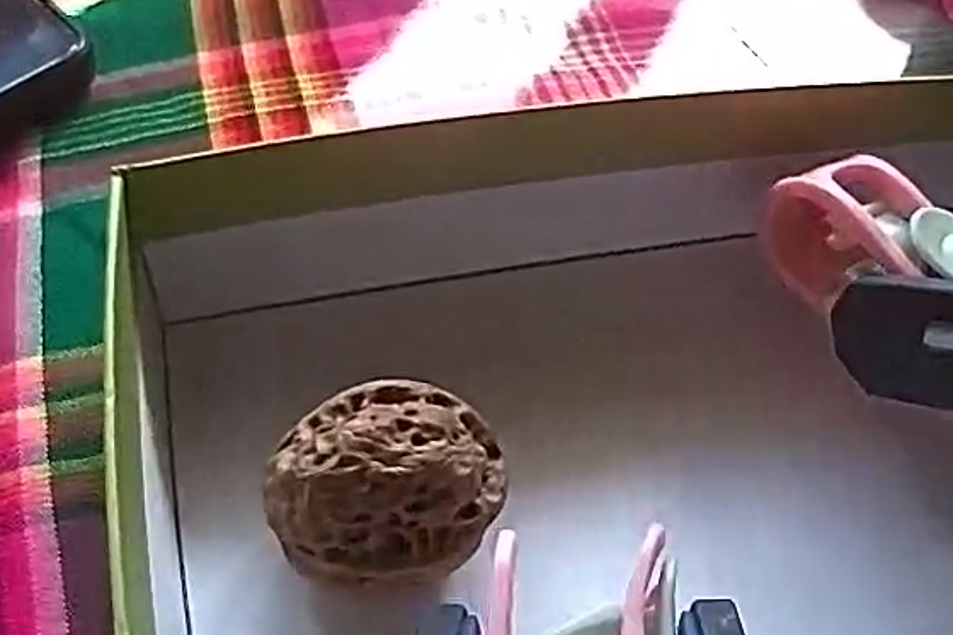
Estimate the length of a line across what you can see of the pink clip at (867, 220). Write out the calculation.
Physical size: about 2.8 cm
Endpoints: (769, 257), (924, 199)
Apparent size = sqrt((924 - 769)^2 + (257 - 199)^2) = 165 px
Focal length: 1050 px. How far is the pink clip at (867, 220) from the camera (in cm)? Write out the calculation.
Depth = focal length * physical size / apparent size = 1050 * 2.8 / 165 = 17.8 cm
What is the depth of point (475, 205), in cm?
16.8
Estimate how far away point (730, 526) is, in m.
0.155
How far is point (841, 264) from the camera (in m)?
0.163
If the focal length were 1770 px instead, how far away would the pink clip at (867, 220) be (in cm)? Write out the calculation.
Depth = focal length * physical size / apparent size = 1770 * 2.8 / 165 = 30.0 cm
